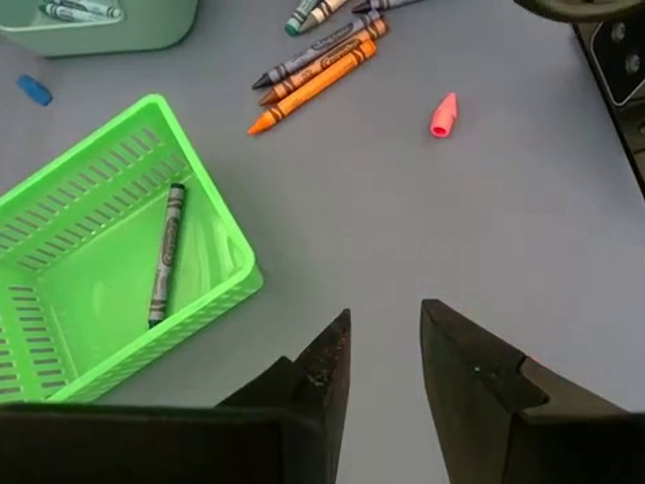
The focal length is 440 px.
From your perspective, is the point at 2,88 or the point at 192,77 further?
the point at 2,88

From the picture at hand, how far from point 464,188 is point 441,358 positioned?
0.163 metres

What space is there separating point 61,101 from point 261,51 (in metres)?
0.151

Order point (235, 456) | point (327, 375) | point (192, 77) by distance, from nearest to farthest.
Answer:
point (235, 456) < point (327, 375) < point (192, 77)

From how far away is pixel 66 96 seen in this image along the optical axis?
315 millimetres

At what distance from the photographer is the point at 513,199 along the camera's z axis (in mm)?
223

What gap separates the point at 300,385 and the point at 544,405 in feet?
0.111

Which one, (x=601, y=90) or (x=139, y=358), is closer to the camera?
(x=139, y=358)

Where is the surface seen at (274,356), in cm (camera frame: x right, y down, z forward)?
(-2.5, 6.0, 22.8)

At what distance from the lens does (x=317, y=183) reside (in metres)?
0.250

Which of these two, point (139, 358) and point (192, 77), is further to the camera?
point (192, 77)

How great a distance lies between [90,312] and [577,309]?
0.264m

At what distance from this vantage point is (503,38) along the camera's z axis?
0.820 feet

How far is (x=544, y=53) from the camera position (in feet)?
0.794

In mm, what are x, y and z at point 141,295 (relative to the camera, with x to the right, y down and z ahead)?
(-105, 31, 254)

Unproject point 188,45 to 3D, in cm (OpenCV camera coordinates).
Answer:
(-9.2, -13.5, 30.1)

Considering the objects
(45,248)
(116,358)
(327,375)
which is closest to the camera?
(327,375)

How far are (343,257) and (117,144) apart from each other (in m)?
0.132

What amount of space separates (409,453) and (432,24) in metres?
0.241

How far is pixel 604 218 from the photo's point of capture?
0.211 metres

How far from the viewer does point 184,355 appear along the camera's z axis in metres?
0.240

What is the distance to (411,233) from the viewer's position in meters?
0.230

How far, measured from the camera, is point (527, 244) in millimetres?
215
